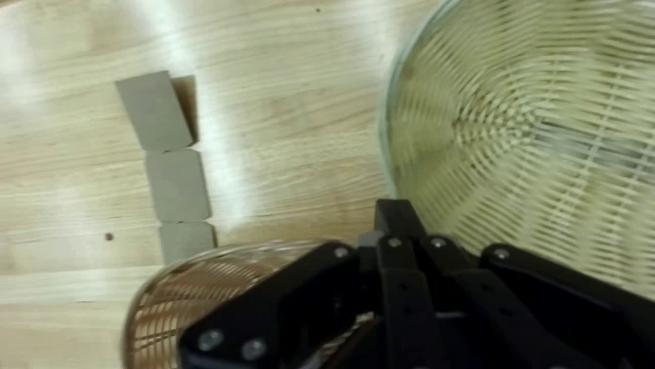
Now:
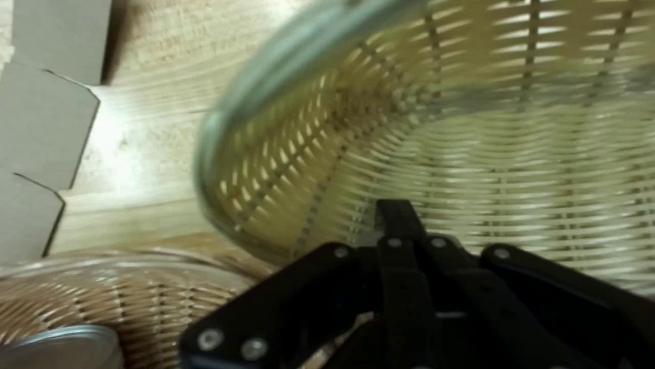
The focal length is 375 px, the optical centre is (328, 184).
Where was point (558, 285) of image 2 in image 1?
on the gripper
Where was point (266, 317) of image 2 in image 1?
on the gripper
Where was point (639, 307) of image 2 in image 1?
on the gripper
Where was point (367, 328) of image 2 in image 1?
on the gripper
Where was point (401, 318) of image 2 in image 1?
on the gripper
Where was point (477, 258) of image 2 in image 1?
on the gripper
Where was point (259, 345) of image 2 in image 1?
on the gripper
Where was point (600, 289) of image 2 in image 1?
on the gripper
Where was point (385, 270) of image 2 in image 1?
on the gripper
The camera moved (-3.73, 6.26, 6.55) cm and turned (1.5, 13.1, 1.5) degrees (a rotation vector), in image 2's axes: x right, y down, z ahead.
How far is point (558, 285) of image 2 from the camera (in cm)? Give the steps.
Match in image 1: it moves with the camera, so can't triangulate
Estimated depth ≈ 10.4 cm
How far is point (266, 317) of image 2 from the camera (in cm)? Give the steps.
Match in image 1: it moves with the camera, so can't triangulate
Estimated depth ≈ 9.0 cm
